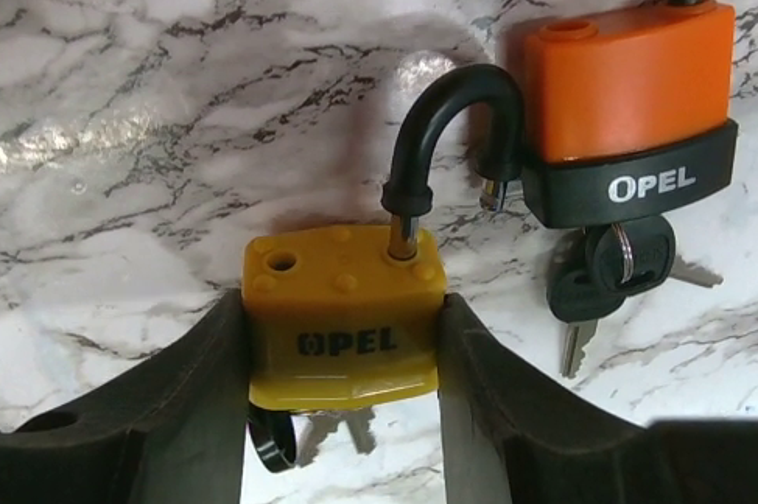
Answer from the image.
**Question:** Is the yellow padlock too wide for the robot's fingers, which open to 7 cm?
**Answer:** no

**Question:** If the yellow padlock stays put, which way does the key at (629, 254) go to reach it, right or left?
**Answer:** left

